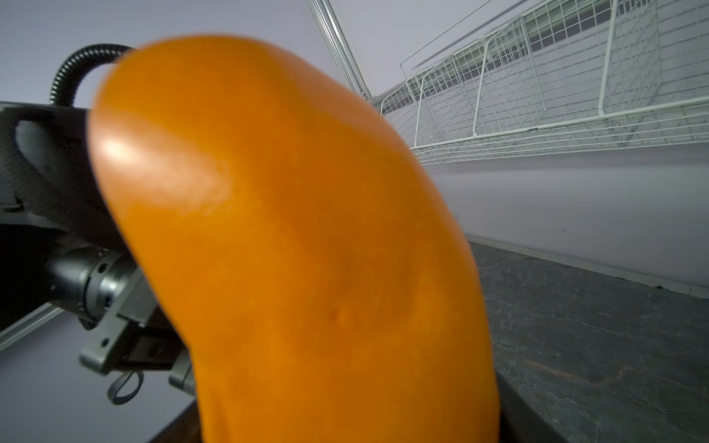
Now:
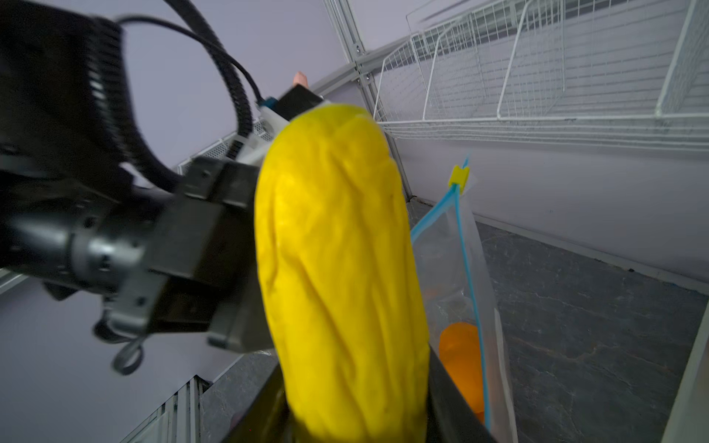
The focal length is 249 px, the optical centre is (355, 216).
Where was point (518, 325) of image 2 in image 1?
[534, 348]
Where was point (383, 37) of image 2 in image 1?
[385, 84]
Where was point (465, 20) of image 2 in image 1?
[448, 61]
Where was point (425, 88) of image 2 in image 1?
[425, 123]
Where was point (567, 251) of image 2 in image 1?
[584, 270]
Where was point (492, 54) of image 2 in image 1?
[477, 87]
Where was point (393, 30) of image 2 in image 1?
[392, 77]
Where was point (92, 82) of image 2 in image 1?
moved
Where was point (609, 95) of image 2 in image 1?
[589, 110]
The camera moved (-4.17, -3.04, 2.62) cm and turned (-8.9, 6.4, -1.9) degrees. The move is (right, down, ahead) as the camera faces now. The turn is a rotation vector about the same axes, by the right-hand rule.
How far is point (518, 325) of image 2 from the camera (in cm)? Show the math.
Match in image 1: (534, 348)
Lens distortion: small, but non-square pixels can throw off triangulation
Depth by eye: about 38.7 cm
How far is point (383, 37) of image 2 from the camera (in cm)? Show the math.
Match in image 1: (385, 84)
Lens distortion: small, but non-square pixels can throw off triangulation
Depth by eye: about 52.3 cm
